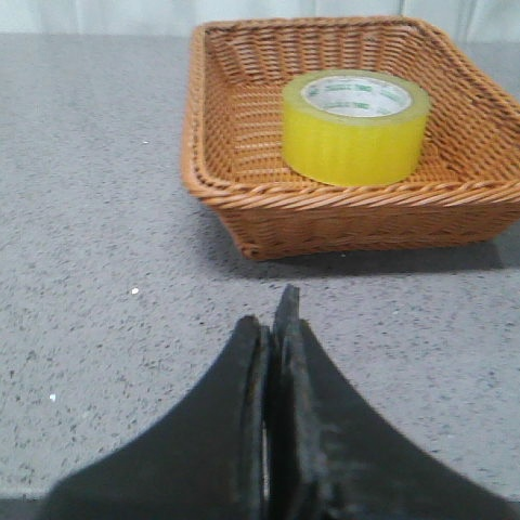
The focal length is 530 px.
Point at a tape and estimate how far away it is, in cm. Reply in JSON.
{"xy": [354, 129], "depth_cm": 36.1}
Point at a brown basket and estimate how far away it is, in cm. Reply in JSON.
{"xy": [385, 211], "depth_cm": 29.7}
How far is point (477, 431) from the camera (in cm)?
24.5
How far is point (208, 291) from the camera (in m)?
0.319
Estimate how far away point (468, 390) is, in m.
0.264
